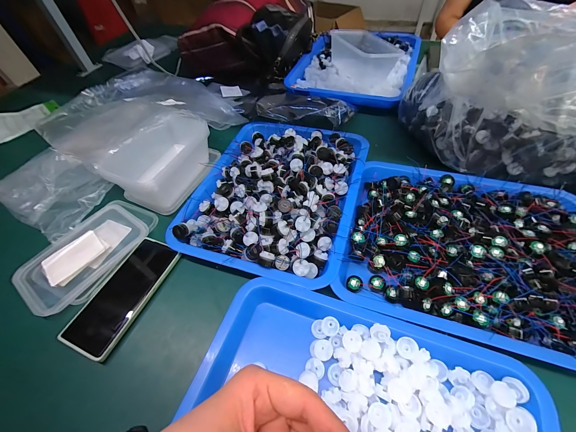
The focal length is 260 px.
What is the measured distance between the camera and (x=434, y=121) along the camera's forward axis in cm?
43.8

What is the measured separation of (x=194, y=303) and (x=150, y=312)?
0.06 m

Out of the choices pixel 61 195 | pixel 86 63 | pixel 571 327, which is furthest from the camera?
pixel 86 63

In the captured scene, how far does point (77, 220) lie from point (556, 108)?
733mm

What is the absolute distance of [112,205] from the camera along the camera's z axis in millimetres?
444

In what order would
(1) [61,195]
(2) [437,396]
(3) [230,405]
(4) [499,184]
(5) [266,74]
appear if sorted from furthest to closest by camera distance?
(5) [266,74]
(1) [61,195]
(4) [499,184]
(2) [437,396]
(3) [230,405]

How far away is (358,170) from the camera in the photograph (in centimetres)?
43.3

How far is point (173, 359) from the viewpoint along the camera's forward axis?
32.0 cm

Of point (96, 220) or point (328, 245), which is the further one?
point (96, 220)

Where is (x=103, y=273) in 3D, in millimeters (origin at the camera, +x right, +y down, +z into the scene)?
(-267, 83, 375)

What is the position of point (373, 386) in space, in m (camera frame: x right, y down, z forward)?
(0.087, 0.174, 0.264)

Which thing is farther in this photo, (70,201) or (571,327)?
(70,201)

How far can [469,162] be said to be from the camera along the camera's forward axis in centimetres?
42.5

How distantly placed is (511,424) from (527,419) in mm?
14

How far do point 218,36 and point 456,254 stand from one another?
73.9cm

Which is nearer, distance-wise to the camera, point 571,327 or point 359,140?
point 571,327

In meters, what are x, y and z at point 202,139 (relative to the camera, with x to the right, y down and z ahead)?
(-0.150, -0.133, 0.453)

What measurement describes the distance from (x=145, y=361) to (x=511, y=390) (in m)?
0.39

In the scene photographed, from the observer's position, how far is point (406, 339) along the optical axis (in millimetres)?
279

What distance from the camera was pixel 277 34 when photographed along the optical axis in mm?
640

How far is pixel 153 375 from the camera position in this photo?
30.8 centimetres

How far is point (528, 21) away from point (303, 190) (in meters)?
0.48

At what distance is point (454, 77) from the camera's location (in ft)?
1.24
